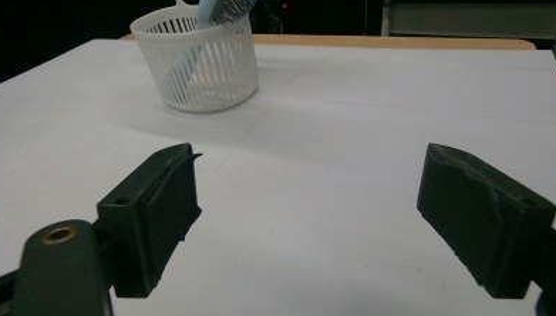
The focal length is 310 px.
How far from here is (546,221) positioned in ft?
0.208

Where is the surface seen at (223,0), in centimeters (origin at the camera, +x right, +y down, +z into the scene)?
(-4.9, -14.2, 27.7)

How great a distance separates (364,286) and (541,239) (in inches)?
4.95

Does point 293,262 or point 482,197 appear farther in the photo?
point 293,262

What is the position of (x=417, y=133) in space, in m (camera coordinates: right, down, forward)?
(0.125, -0.022, 0.275)

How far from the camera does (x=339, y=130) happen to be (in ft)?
0.968

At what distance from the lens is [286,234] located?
0.213 m

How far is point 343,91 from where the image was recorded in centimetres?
34.8

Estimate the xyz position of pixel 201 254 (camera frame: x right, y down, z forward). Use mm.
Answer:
(-52, 65, 211)

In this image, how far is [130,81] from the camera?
458mm

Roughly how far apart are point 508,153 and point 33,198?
0.409 metres

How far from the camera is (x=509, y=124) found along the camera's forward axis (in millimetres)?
266

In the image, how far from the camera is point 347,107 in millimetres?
323

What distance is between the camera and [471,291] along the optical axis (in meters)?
0.167

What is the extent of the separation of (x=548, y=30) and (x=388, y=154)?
1.598m

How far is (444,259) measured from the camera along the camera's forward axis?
18.2 cm

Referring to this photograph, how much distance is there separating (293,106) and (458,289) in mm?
230

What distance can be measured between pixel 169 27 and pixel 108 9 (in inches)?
45.61

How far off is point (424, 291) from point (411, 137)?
14.2 centimetres

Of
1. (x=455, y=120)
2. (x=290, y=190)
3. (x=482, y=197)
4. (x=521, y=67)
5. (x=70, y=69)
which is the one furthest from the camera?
(x=70, y=69)

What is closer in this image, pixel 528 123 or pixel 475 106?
pixel 528 123

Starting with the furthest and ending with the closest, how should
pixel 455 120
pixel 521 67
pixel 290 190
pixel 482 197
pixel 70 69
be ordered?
pixel 70 69
pixel 521 67
pixel 455 120
pixel 290 190
pixel 482 197
